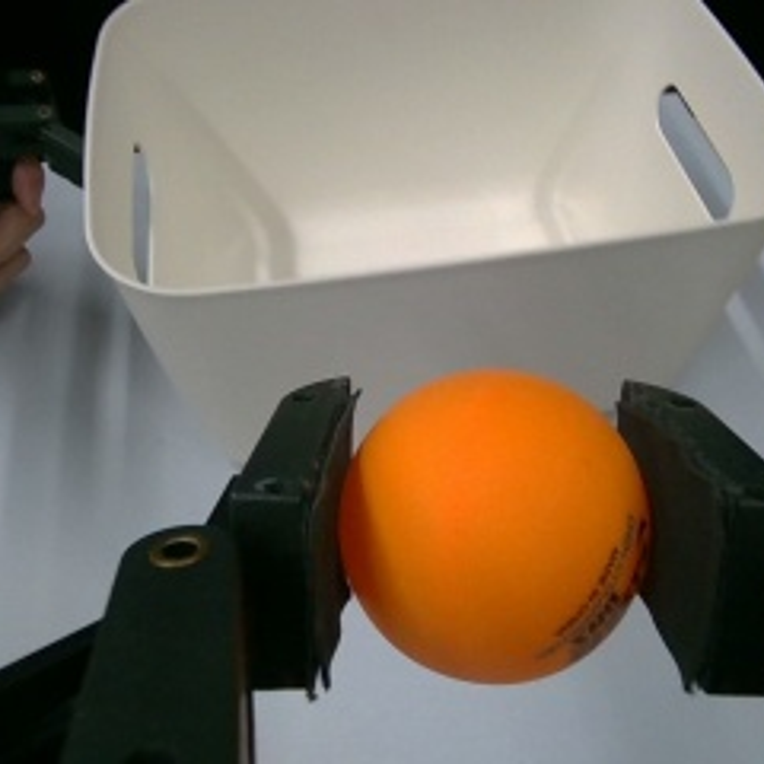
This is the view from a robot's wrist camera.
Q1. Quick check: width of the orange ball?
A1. 3.8 centimetres

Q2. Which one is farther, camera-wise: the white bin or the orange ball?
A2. The white bin

